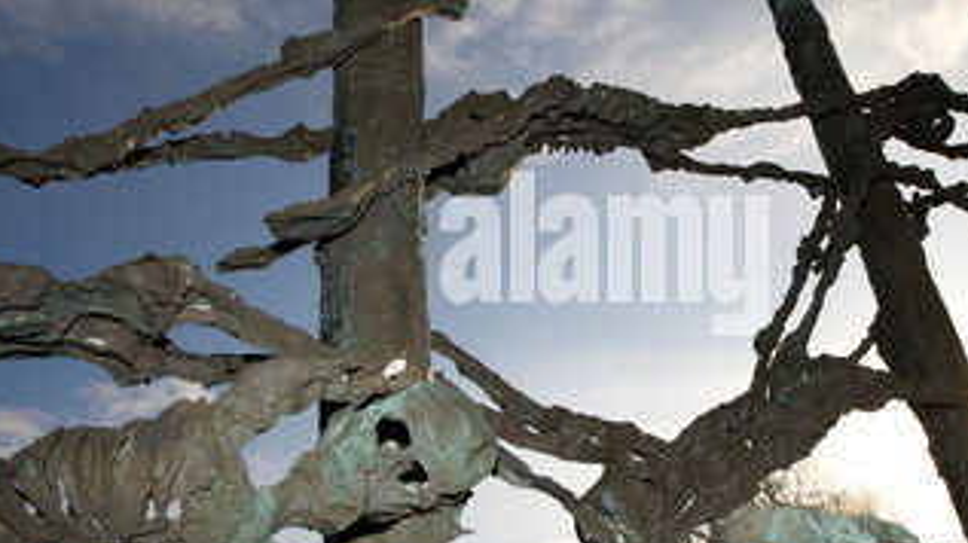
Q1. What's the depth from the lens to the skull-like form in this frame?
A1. 841 mm.

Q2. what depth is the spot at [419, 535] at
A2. 871 mm.

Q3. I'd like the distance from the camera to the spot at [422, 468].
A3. 876 mm.

